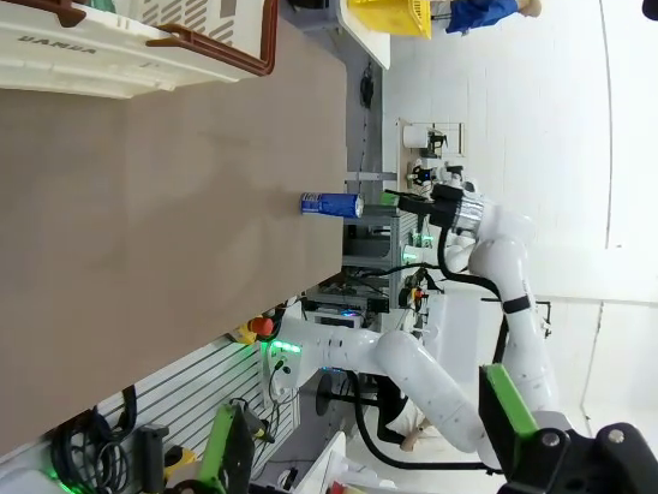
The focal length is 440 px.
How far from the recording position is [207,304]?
664 mm

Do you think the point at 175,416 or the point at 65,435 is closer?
the point at 65,435

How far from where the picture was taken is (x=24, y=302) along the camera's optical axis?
0.359 meters

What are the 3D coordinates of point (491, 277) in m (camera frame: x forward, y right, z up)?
(0.872, 0.342, -0.062)

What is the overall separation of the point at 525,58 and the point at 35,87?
4.373m

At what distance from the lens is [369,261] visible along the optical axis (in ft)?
8.948

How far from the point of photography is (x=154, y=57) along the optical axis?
11.62 inches

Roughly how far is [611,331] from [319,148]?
4.005 meters

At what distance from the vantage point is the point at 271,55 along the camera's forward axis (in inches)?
15.44

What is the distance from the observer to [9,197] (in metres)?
0.335

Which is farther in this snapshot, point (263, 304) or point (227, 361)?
point (227, 361)

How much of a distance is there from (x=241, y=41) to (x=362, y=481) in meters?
1.217

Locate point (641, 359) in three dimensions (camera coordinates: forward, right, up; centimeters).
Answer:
(351.5, 317.3, -113.1)

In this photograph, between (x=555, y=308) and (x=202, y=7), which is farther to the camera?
(x=555, y=308)

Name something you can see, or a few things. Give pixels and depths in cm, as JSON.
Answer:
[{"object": "white wall", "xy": [653, 143], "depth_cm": 326.5}]

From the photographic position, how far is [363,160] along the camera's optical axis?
4.054 m

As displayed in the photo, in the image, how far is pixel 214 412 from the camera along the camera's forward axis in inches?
34.93

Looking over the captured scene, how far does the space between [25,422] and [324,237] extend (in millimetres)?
843
